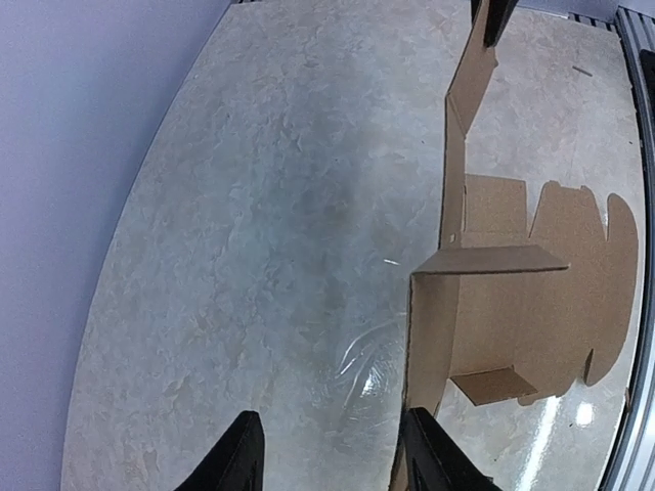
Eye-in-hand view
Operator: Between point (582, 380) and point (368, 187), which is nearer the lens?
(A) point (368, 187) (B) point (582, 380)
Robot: (B) point (582, 380)
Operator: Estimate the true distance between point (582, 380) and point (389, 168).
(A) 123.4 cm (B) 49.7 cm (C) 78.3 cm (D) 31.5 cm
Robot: (D) 31.5 cm
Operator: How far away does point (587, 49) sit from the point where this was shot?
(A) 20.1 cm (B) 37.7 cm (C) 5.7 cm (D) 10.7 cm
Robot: (B) 37.7 cm
